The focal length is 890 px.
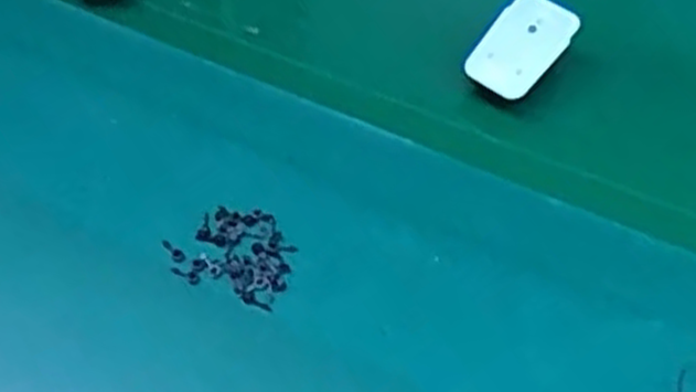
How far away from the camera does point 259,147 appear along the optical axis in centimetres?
53.0

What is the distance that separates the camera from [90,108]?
0.580 metres

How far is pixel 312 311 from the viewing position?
481 mm

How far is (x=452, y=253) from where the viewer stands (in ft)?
1.643

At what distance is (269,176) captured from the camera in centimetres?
52.0

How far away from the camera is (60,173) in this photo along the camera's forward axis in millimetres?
568

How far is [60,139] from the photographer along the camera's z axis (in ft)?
1.880

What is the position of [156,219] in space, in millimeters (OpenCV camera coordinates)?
(-112, 14, 510)

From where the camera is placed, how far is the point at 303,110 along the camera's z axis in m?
0.546

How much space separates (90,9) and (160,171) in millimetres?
154

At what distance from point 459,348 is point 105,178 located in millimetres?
239

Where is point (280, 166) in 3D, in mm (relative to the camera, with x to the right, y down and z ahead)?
(-40, -18, 525)

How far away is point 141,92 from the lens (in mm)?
577

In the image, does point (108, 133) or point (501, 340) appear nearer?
point (501, 340)

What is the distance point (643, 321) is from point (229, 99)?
0.268 meters

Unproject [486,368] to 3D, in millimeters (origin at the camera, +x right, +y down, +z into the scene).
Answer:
(71, 89, 470)

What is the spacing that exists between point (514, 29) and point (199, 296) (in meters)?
0.259

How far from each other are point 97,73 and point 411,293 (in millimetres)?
267

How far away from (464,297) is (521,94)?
0.476ft

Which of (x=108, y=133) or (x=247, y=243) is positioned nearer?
(x=247, y=243)
